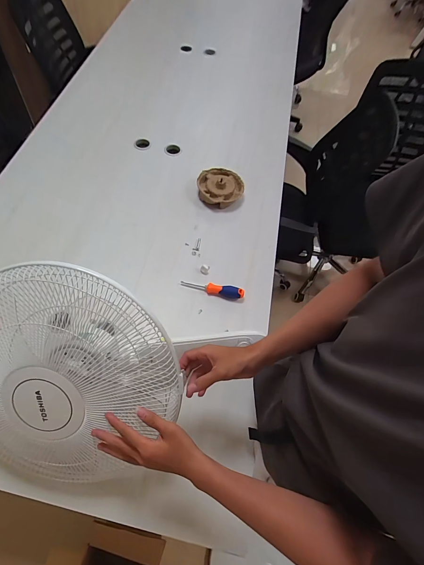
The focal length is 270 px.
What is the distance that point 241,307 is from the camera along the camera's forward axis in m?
0.797

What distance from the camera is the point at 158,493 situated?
52.8 cm

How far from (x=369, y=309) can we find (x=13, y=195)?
1.230 meters

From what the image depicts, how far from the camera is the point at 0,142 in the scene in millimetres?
1025

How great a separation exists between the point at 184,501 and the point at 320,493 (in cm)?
31.2

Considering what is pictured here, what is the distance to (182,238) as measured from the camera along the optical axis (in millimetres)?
893

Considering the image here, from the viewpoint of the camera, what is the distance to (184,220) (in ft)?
3.033

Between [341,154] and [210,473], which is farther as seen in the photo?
[341,154]

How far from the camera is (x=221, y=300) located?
802 mm

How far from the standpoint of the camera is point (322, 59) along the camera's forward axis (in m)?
2.006

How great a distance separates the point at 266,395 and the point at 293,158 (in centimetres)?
119.0

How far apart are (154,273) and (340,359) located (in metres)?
0.557

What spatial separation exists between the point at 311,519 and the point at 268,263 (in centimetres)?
72.5

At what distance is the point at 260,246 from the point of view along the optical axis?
39.01 inches

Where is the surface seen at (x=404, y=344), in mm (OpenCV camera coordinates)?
(178, 64, 276)

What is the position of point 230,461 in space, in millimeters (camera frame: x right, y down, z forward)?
(38, 405, 560)

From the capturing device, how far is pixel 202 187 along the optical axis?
0.993 m

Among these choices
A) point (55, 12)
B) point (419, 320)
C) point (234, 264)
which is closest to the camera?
point (419, 320)

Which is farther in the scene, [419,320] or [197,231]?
[197,231]

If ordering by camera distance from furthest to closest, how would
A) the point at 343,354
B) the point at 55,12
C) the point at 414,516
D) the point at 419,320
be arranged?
the point at 55,12
the point at 343,354
the point at 419,320
the point at 414,516

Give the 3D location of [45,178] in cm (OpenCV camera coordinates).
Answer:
(-69.7, -41.3, 112.7)

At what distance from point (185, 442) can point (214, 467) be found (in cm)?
5.5

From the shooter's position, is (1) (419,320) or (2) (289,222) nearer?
(1) (419,320)
